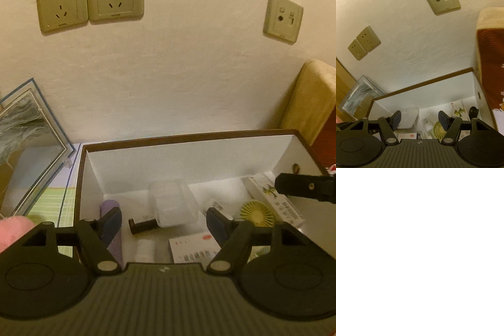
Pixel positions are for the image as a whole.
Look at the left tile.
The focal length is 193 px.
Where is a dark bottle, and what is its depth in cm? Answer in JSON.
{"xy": [142, 224], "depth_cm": 26.5}
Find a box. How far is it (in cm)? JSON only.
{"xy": [91, 165], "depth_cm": 25.4}
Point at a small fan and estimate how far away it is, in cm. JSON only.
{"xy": [257, 215], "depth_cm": 26.5}
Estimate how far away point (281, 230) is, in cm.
7.8
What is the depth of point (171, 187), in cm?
32.1
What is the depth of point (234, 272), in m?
0.058
